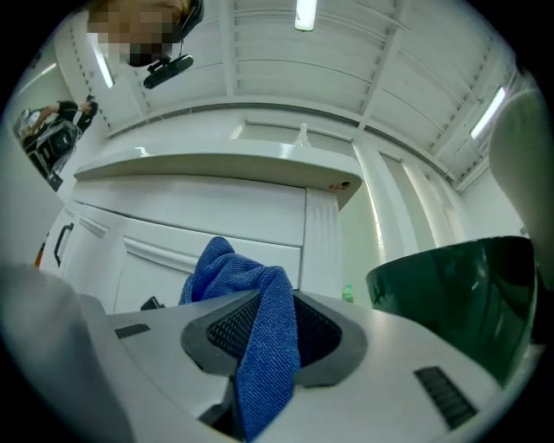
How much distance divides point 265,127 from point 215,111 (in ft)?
2.933

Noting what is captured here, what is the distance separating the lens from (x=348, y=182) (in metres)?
0.173

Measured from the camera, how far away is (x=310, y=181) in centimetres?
18.1

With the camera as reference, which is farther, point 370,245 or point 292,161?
point 370,245

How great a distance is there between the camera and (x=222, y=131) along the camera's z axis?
118.4 centimetres

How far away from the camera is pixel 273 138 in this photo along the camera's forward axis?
1.413 m

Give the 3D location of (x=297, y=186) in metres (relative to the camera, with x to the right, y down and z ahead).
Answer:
(0.031, -0.058, 0.192)

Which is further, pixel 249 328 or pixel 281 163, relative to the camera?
pixel 281 163

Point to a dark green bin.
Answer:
(459, 285)

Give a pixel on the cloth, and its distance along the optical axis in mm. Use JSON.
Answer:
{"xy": [248, 285], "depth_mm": 104}

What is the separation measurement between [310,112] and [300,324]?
2.268 metres

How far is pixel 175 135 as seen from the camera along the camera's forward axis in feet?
3.804

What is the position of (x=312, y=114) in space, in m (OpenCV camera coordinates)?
(0.527, -1.608, 1.535)

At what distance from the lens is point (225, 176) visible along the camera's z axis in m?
0.189

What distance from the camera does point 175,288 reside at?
11.7cm

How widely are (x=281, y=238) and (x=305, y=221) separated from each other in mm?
39

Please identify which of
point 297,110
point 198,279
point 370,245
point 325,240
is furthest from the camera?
point 297,110

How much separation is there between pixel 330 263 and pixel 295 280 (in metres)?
0.046

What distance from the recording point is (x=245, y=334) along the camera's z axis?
0.081 m
